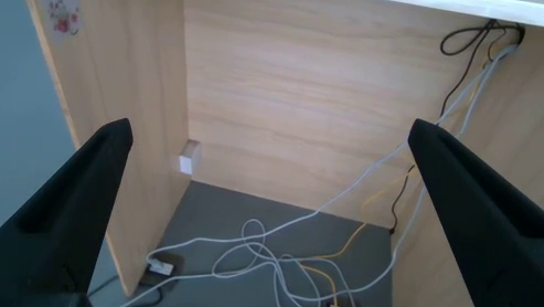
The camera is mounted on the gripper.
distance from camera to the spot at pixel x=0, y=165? The spot at pixel x=0, y=165 sits 54.2 inches from the camera.
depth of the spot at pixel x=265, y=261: Relative to the camera, the spot at pixel x=265, y=261 sits at a depth of 47.2 inches.
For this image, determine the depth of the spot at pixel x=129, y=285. The camera's distance to the spot at pixel x=129, y=285 comes out to 41.3 inches.
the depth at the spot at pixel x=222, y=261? In this image, the depth of the spot at pixel x=222, y=261 is roughly 46.7 inches.
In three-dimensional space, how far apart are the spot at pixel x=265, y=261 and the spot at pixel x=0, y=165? Between the spot at pixel x=265, y=261 and the spot at pixel x=0, y=165, the distance is 42.7 inches.
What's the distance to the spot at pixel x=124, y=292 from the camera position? The distance from the camera to the spot at pixel x=124, y=292 is 41.6 inches.
